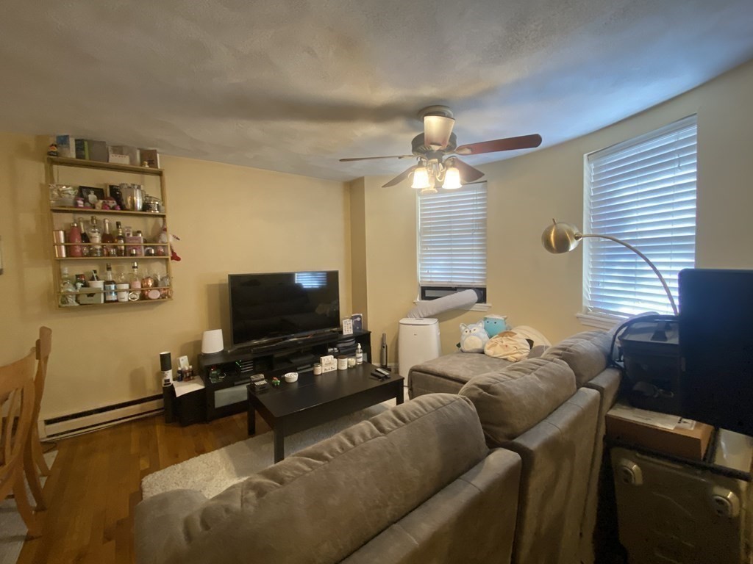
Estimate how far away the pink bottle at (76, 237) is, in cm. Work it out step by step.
Edges: (73, 222), (76, 257)
Real size ≈ 26.7 cm
Size in pixels = √((76 - 73)² + (257 - 222)²) = 35 px
Focal length ≈ 330 px
Depth = focal length · real size / size in pixels = 330 · 26.7 / 35 = 251.7 cm
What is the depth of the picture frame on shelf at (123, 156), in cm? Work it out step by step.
Edges: (108, 154), (139, 156)
Real size ≈ 25.5 cm
Size in pixels = √((139 - 108)² + (156 - 154)²) = 31 px
Depth = focal length · real size / size in pixels = 330 · 25.5 / 31 = 271.5 cm
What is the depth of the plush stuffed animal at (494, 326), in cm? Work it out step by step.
Edges: (483, 325), (507, 325)
Real size ≈ 23.8 cm
Size in pixels = 507 - 483 = 24 px
Depth = focal length · real size / size in pixels = 330 · 23.8 / 24 = 327.2 cm
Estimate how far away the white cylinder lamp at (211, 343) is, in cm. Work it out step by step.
Edges: (212, 329), (212, 353)
Real size ≈ 22.1 cm
Size in pixels = 353 - 329 = 24 px
Depth = focal length · real size / size in pixels = 330 · 22.1 / 24 = 303.9 cm
